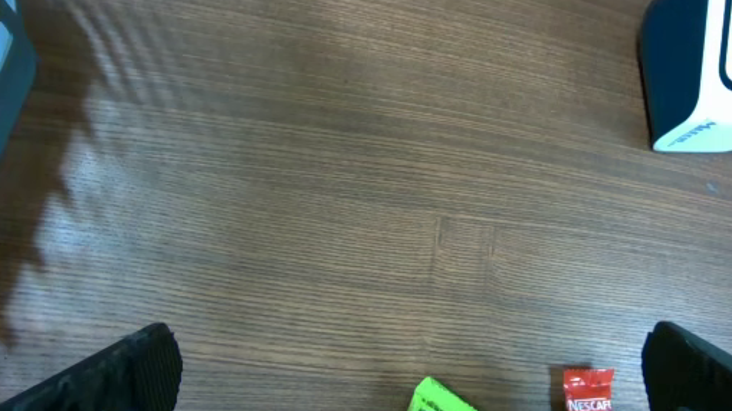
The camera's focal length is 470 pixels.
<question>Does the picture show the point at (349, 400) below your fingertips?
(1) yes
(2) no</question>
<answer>(1)</answer>
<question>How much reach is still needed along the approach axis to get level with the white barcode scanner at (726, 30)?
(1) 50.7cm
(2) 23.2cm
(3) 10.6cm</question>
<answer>(2)</answer>
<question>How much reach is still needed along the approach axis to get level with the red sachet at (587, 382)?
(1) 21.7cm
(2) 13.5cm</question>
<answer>(2)</answer>
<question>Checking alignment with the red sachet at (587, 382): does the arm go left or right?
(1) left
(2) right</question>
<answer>(2)</answer>
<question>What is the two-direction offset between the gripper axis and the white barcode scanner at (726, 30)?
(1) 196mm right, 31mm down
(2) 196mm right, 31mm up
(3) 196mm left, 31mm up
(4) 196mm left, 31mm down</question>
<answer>(2)</answer>
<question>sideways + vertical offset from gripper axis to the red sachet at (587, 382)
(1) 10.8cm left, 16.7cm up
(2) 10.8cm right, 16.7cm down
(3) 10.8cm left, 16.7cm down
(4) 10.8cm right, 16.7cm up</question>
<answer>(2)</answer>
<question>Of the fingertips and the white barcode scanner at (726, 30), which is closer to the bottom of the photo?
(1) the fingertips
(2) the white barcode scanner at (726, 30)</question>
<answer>(1)</answer>
